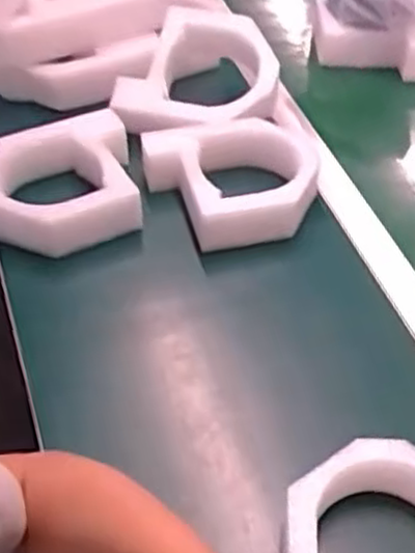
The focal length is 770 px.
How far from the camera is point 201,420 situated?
63.0 cm

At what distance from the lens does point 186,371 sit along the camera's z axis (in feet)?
2.165

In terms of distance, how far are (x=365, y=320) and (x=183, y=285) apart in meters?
0.171

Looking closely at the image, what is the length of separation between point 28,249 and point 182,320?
0.172 m

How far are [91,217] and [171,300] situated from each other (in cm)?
11.9

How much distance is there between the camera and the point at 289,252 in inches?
29.19

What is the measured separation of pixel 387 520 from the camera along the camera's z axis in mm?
570

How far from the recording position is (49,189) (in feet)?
2.747

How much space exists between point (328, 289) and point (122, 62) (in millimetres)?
366

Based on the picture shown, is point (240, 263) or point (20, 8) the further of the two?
point (20, 8)

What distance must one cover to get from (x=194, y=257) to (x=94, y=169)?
133 mm

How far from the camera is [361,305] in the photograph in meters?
0.708

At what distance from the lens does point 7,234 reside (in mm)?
752

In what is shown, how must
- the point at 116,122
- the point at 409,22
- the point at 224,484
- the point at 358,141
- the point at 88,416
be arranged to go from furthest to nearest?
the point at 358,141
the point at 409,22
the point at 116,122
the point at 88,416
the point at 224,484

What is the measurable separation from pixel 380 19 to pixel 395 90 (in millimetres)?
99

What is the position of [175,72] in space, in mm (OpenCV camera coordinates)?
(-36, -232, 915)

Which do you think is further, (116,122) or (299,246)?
(116,122)

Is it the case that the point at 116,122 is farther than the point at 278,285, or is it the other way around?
the point at 116,122

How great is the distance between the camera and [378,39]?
38.64 inches

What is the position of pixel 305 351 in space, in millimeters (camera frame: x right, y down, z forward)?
(90, 69, 704)

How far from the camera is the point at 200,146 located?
822 mm

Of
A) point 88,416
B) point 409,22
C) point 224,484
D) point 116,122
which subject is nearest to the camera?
point 224,484

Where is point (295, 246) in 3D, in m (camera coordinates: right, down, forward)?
(0.084, -0.028, 0.745)
